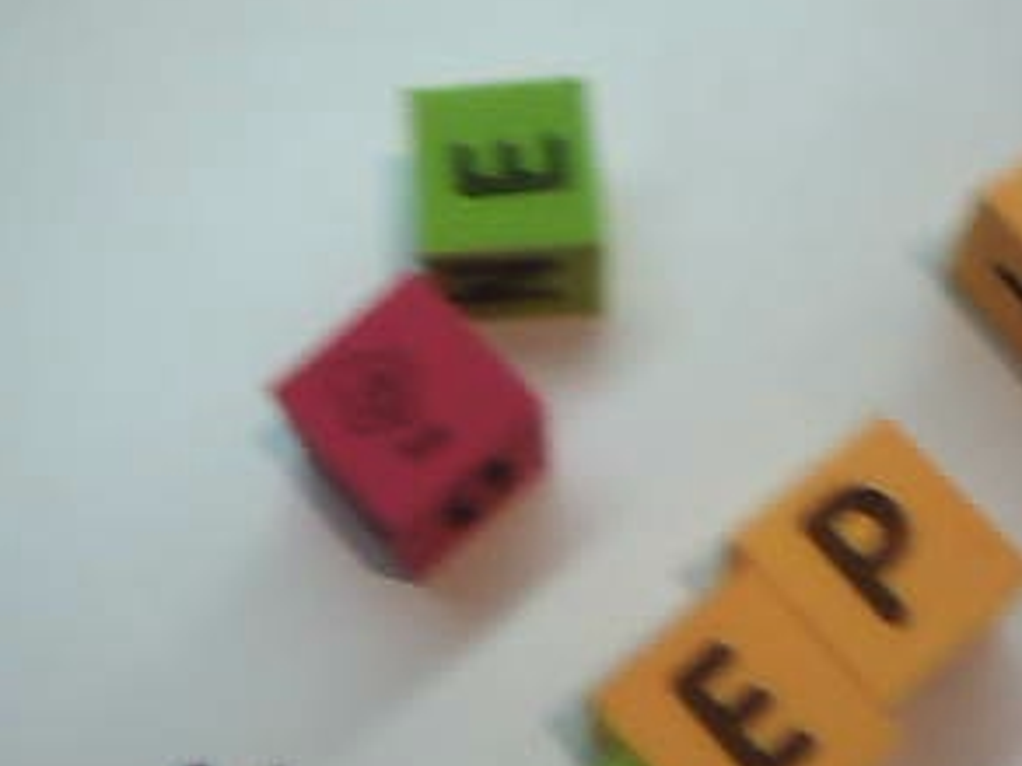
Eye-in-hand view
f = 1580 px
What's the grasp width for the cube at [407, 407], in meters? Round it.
0.05 meters

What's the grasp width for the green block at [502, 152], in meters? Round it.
0.05 meters

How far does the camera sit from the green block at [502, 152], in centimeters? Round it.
43 centimeters

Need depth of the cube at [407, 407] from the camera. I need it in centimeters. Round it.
40 centimeters

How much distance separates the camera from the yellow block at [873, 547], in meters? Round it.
0.37 meters

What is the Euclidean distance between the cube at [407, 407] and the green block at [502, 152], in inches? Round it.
3 inches

